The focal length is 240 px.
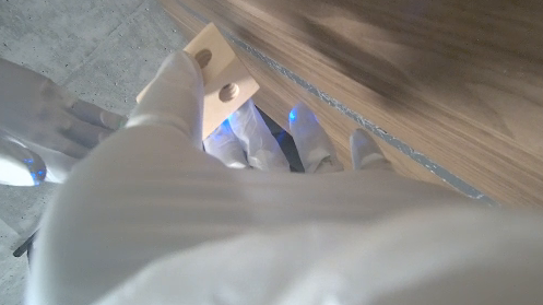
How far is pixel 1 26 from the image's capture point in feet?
1.837

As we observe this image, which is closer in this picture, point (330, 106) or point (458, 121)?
point (458, 121)

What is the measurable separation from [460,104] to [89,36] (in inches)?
32.18

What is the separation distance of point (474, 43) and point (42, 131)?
29.5 cm

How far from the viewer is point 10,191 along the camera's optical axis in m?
0.731

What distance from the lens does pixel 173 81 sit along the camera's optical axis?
10.3cm

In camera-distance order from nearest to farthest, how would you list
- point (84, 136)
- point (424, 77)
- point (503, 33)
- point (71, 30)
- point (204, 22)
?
1. point (503, 33)
2. point (424, 77)
3. point (84, 136)
4. point (204, 22)
5. point (71, 30)

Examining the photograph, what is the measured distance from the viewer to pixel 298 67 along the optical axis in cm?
29.0

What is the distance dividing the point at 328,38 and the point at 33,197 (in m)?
1.000

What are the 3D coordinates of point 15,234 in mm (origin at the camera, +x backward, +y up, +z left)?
(-803, -246, 827)

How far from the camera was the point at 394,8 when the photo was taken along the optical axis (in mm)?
137

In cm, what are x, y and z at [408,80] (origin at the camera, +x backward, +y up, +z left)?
(-16.6, 4.5, -9.4)

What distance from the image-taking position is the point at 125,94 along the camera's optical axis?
78.8 centimetres

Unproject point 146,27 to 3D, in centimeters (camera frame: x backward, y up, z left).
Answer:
(-73.0, 32.9, 35.8)

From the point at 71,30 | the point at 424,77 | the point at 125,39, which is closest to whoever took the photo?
the point at 424,77

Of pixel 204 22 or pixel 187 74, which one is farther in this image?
pixel 204 22

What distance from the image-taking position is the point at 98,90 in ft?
2.421

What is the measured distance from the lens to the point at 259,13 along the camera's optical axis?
10.69 inches

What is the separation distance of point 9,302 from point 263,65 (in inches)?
50.41

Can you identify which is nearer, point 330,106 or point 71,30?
point 330,106

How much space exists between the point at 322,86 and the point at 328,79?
0.024m

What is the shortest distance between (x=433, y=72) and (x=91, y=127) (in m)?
0.282

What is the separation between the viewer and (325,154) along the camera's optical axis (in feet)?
0.467
